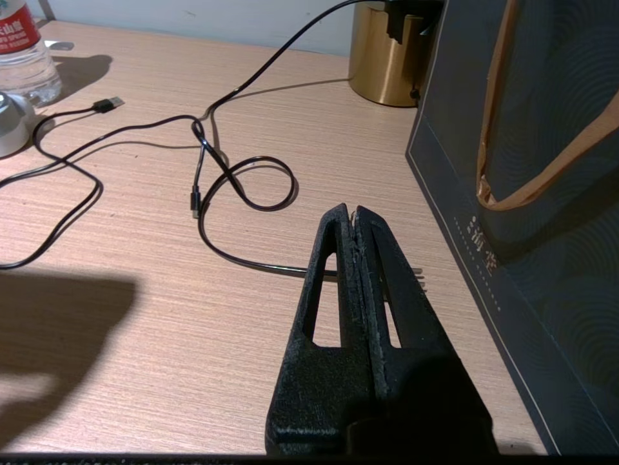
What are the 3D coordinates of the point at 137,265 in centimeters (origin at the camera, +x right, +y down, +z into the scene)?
(-14.3, 2.8, 34.7)

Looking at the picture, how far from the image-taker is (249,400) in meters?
0.275

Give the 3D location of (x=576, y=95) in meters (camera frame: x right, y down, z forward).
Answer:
(0.138, -0.071, 0.212)

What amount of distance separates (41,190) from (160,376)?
23.7 centimetres

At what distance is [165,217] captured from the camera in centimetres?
38.4

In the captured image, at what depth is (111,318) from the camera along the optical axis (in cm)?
31.3

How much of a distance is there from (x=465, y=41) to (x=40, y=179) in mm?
406

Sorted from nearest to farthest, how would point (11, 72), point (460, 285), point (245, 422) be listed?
point (245, 422)
point (460, 285)
point (11, 72)

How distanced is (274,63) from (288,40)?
50 millimetres

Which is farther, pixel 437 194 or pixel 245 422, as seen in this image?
pixel 437 194

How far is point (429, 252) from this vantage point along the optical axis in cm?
37.7

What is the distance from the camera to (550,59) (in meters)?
0.226

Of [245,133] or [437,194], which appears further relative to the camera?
[245,133]

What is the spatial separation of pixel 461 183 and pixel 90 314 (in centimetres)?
31.3

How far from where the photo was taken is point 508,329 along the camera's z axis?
0.303 metres

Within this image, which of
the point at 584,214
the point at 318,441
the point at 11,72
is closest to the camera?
the point at 318,441

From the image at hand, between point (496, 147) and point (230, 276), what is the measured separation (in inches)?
8.80

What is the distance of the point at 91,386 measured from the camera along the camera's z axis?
0.278 m

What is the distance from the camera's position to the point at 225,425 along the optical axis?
264 mm

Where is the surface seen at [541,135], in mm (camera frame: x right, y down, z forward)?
(136, -57, 241)

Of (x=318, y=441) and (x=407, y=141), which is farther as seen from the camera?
(x=407, y=141)

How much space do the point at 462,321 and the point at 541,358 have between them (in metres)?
0.072

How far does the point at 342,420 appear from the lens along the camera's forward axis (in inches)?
2.73
